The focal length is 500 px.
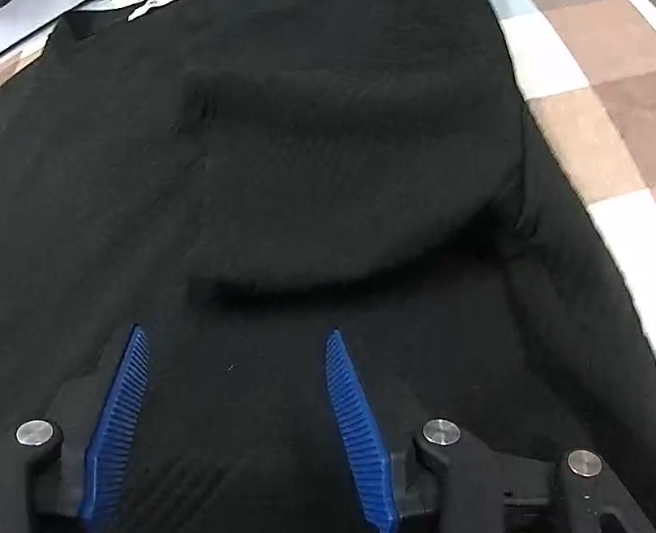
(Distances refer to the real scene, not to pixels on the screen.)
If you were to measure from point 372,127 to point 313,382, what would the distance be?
0.114 meters

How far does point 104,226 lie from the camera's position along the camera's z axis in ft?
0.791

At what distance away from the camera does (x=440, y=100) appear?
0.209m

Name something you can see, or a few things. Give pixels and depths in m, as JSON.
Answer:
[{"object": "black knit sweater", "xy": [294, 159], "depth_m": 0.219}]

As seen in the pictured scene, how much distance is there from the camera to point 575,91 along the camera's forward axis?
0.210 metres

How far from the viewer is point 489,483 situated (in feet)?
0.234

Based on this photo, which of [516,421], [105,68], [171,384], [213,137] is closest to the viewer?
[516,421]

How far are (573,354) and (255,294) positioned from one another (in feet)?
0.400

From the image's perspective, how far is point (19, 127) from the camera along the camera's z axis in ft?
1.060

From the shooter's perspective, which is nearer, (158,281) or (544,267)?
(544,267)

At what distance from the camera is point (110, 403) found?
0.085m

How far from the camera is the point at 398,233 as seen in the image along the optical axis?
0.608 feet

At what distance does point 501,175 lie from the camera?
18.0cm

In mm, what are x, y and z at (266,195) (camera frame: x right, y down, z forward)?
(-27, -31, 214)

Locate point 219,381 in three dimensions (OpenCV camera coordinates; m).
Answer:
(-0.040, 0.044, 0.182)

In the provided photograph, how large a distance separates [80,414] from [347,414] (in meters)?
0.055

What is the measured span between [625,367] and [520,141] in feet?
0.317

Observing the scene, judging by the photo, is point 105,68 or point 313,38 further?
point 105,68
